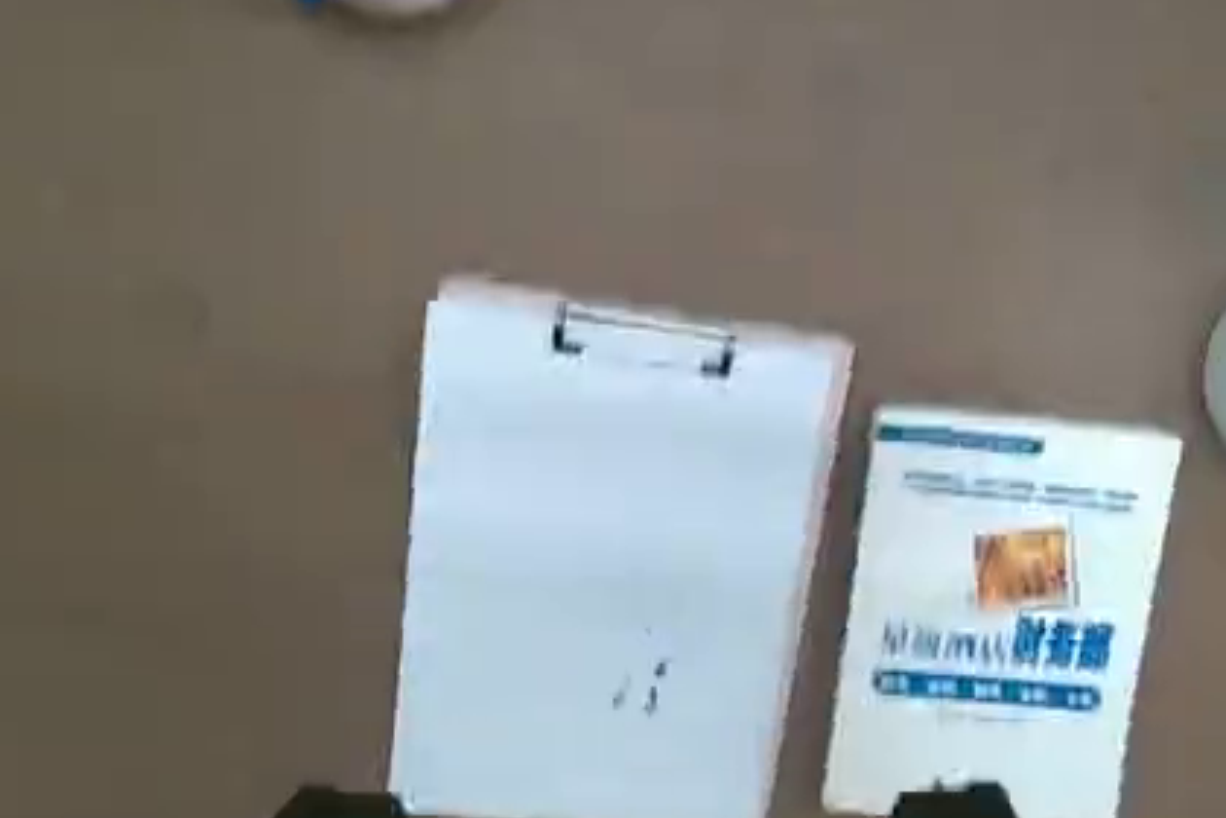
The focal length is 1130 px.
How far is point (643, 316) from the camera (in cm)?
60.1
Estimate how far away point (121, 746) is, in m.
0.648
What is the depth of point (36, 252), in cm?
58.6
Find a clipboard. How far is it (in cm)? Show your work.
Pixel: (623, 463)
Opposite edges: (409, 540), (804, 603)
Apparent size = √((804 - 409)² + (603 - 540)²) = 400 px
Physical size ≈ 22.2 cm
Distance from the camera = focal length × physical size / apparent size = 1130 × 22.2 / 400 = 62.7 cm
